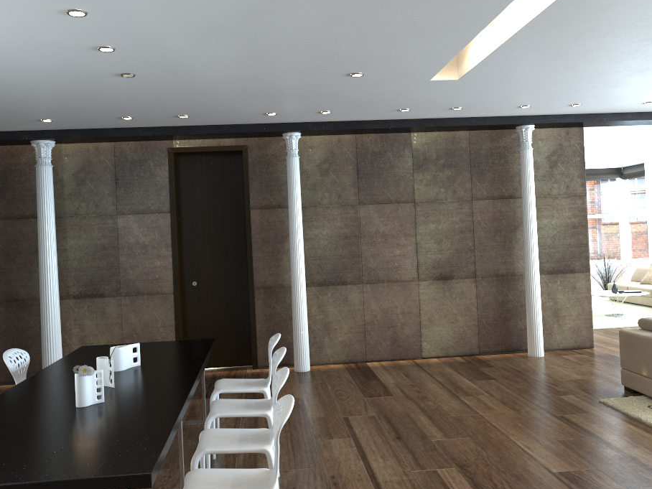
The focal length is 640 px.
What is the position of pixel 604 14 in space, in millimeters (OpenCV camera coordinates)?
(1833, -1515, 4188)

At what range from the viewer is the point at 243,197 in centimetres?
817

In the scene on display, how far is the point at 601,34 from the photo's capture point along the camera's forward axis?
463 cm

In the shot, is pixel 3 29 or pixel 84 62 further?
pixel 84 62

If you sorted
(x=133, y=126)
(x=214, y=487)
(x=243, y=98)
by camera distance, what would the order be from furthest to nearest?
(x=133, y=126), (x=243, y=98), (x=214, y=487)

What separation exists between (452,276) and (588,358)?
188 cm

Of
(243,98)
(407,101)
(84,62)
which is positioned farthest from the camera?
(407,101)

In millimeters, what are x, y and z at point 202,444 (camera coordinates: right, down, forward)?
(-712, 1151, 3670)

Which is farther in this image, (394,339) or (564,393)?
(394,339)

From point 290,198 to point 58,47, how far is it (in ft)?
12.3

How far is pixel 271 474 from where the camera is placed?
318 centimetres

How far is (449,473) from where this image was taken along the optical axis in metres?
4.29

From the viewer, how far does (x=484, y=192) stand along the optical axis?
8.24m

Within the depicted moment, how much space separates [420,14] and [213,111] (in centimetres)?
324

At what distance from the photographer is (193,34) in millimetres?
4176

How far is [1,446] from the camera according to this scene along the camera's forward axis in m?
2.88

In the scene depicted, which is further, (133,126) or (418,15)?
(133,126)

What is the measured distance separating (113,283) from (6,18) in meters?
4.51

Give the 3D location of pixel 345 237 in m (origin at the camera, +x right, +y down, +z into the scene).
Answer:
(0.24, -0.09, 8.07)

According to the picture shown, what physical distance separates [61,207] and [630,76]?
6.43 meters

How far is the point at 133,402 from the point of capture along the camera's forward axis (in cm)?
359

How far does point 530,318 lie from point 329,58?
4657mm

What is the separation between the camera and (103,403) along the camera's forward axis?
11.8 ft
